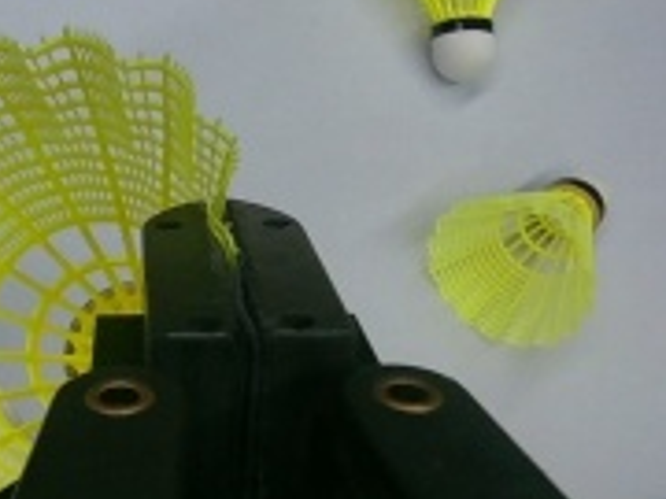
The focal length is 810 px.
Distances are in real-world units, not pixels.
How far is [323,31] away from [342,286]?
0.123 metres

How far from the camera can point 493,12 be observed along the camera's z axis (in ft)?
1.367

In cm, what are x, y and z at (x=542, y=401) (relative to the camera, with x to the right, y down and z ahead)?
(8.3, 6.3, 35.2)

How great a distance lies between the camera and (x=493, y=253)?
1.188 ft

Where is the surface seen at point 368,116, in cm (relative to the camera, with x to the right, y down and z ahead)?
(1.3, -5.9, 37.4)

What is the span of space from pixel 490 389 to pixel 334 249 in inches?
3.36

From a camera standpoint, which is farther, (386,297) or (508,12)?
(508,12)

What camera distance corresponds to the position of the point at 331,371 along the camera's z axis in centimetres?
8.9

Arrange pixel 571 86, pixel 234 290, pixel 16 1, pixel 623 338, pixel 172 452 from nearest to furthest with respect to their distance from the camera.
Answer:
pixel 172 452, pixel 234 290, pixel 16 1, pixel 623 338, pixel 571 86

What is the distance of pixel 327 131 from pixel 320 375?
284mm

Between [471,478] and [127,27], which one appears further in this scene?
[127,27]

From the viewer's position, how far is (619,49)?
1.416 feet

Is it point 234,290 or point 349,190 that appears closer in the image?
point 234,290

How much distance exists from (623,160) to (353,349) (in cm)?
34.7

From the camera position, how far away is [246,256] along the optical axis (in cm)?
10.7

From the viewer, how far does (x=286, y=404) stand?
0.285ft

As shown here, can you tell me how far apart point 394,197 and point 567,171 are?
86 millimetres

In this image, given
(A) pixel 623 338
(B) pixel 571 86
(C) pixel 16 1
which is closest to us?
(C) pixel 16 1

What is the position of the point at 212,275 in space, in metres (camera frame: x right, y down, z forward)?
(-0.015, 0.003, 0.100)

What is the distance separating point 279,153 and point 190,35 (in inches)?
2.67

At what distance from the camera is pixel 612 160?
407 mm

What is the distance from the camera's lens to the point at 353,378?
8.4 cm

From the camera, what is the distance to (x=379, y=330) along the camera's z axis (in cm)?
33.9
